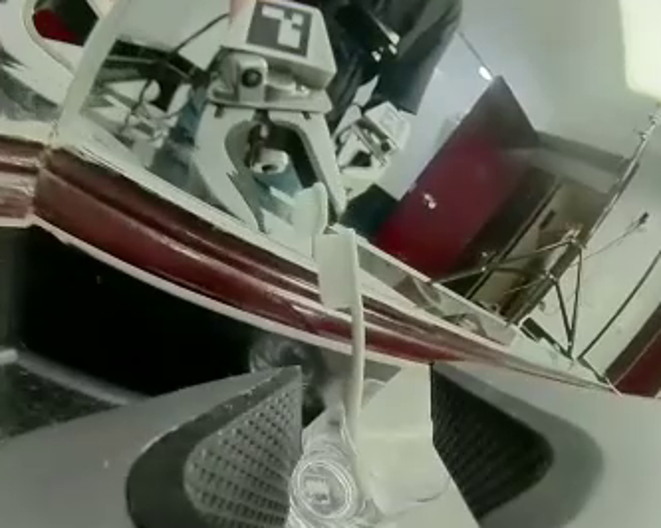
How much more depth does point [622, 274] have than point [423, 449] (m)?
~0.809 meters
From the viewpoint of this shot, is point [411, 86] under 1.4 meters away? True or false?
True
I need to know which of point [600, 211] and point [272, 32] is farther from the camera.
Point [600, 211]
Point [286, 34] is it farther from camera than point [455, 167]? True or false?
False
